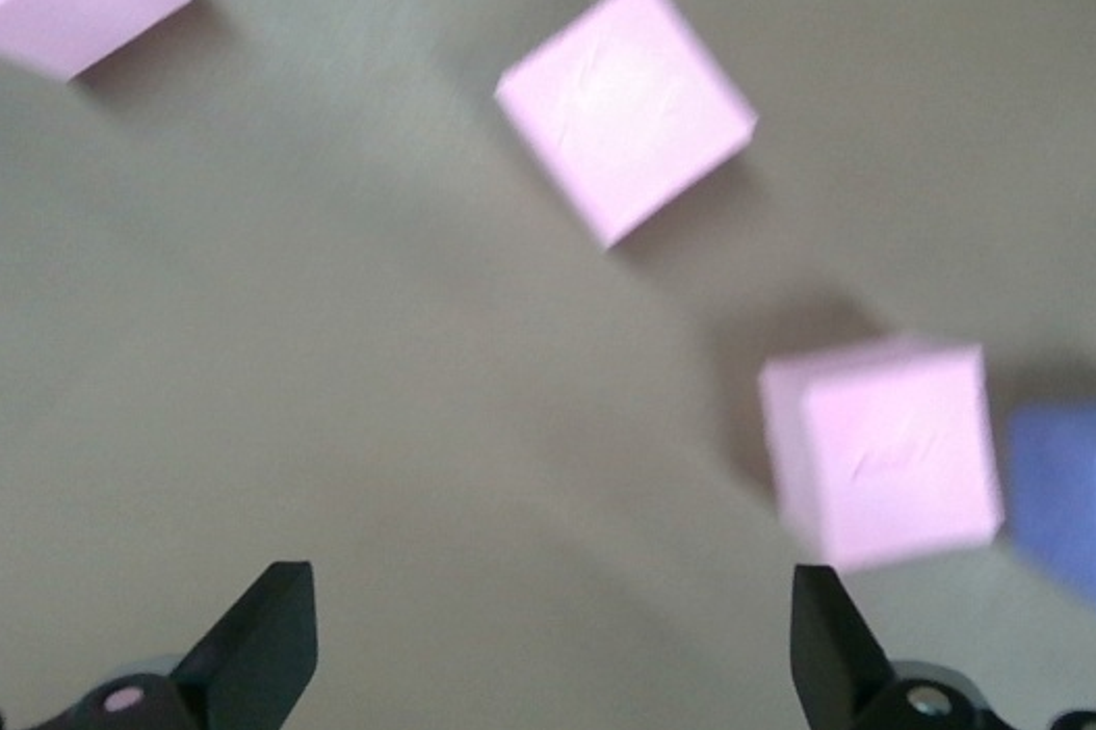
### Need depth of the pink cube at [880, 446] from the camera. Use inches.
The camera is 10.6 in from the pink cube at [880, 446].

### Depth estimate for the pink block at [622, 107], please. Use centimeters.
It's roughly 25.6 cm from the lens.

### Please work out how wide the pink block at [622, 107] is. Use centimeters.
I'd estimate 6.3 cm.

